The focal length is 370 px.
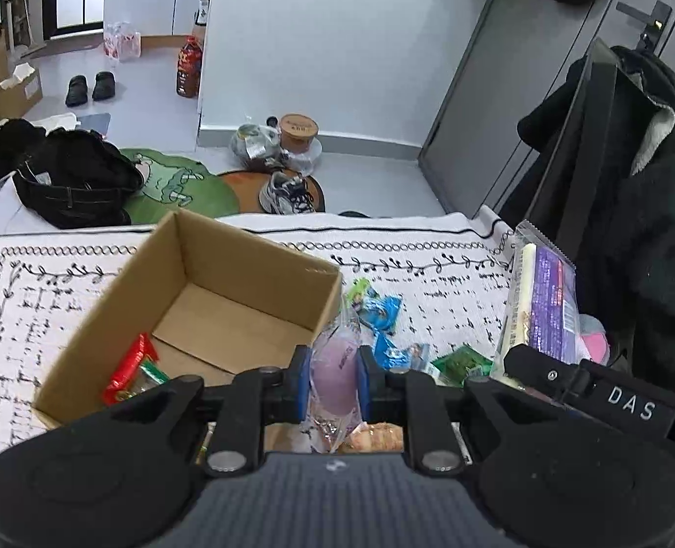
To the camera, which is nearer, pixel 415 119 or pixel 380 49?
pixel 380 49

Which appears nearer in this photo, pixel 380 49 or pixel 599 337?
pixel 599 337

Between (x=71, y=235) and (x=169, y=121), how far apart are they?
3.795ft

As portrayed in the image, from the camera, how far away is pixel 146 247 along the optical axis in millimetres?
252

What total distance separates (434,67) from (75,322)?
4.413ft

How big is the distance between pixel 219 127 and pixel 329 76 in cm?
43.2

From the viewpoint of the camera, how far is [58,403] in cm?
17.8

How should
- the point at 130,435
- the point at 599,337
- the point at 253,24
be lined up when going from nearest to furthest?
the point at 130,435 < the point at 599,337 < the point at 253,24

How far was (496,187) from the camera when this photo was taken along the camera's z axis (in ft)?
3.528

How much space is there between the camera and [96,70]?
147.3 centimetres

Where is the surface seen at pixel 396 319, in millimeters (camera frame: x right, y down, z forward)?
(59, 46, 365)

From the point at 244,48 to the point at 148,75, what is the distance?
2.904 ft

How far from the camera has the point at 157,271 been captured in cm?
28.0

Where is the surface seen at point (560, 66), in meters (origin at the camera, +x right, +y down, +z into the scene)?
(0.622, -0.571, 0.750)

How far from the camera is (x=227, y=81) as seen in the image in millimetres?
1082

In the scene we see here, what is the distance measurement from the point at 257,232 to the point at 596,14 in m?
1.001

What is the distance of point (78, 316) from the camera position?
0.293 metres

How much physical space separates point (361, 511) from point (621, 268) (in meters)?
0.439

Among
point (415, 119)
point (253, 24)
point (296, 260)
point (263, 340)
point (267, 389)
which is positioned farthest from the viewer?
point (415, 119)

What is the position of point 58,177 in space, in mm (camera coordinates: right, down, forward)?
(-707, -241, 703)

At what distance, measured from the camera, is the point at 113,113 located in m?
1.242

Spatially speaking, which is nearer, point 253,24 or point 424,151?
point 253,24

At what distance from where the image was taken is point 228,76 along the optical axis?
1.070m
